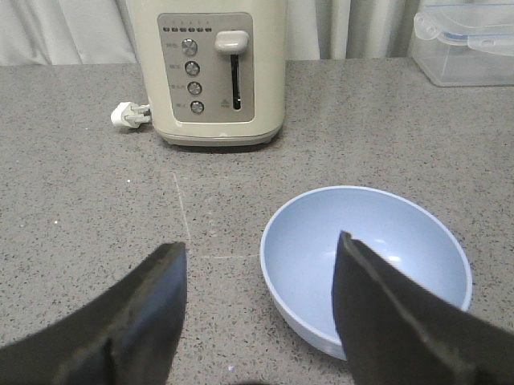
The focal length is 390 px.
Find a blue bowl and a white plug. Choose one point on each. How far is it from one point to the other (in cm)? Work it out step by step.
Blue bowl: pixel (299, 242), depth ~ 30.7 cm
White plug: pixel (129, 115), depth ~ 46.2 cm
Difference in the image plane ~ 21.9 cm
Depth difference = 46.2 - 30.7 = 15.5 cm
Total distance = sqrt(difference in the image plane**2 + depth difference**2) = sqrt(21.9**2 + 15.5**2) = 26.8 cm
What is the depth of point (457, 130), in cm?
46.8
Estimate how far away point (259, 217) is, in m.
0.363
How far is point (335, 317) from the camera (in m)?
0.113
